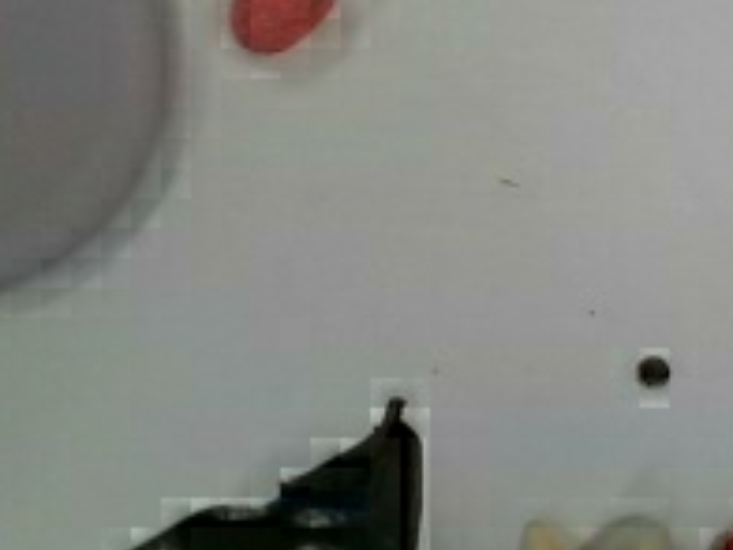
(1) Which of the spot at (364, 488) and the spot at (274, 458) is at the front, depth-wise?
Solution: spot at (364, 488)
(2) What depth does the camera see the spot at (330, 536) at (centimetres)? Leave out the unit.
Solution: 12.1
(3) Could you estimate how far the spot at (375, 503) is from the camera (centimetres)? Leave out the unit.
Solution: 12.7
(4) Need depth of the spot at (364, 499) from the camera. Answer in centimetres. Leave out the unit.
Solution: 12.8
